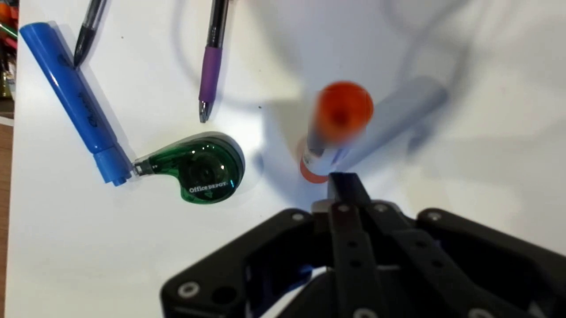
Depth of the purple pen at (211, 73) from the viewer? (in m) Format: JSON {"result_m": 0.239}
How long would a straight line from the blue marker at (72, 100) to the spot at pixel (491, 115) be? (in m) Format: JSON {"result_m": 0.319}
Tell me the distance from the viewpoint to the green correction tape at (210, 170). (in m) Format: JSON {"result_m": 0.242}
Where along the depth axis is the spot at pixel (211, 238), counting from the camera? (in m) Format: JSON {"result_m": 0.281}
Which sits in front relative to the camera, the blue marker at (72, 100) or the spot at pixel (215, 218)? Format: JSON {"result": "blue marker at (72, 100)"}
Compute the depth of the spot at pixel (82, 217) in camera coordinates. (in m) Format: JSON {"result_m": 0.276}
Of the spot at pixel (59, 218) and the spot at pixel (380, 279), is the latter farther from the camera? Format: JSON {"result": false}
